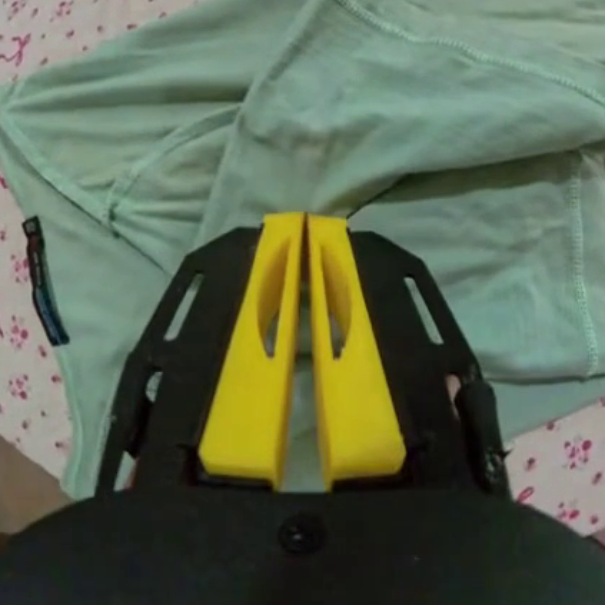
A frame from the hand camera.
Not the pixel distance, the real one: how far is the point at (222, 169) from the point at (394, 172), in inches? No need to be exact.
3 inches
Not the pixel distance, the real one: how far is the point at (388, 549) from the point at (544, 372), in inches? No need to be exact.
5 inches
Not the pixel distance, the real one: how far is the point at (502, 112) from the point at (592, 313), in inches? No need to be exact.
4 inches
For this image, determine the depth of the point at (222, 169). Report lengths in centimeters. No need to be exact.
15 centimeters
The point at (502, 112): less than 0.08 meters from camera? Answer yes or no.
no
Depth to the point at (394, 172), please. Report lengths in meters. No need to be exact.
0.14 meters
